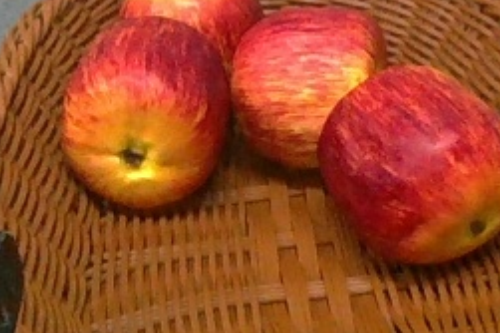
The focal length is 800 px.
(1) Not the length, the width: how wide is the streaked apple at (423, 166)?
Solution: about 6.4 centimetres
